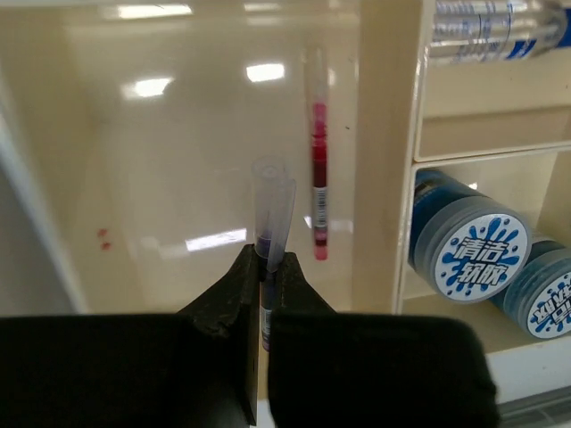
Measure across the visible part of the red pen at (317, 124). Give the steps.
Physical size ~ 14.2 cm
Edges: (317, 259), (318, 47)
Size in the image = sqrt((318 - 317)**2 + (259 - 47)**2) = 212 px
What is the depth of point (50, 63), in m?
0.160
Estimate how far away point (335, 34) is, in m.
0.201
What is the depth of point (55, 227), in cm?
15.1
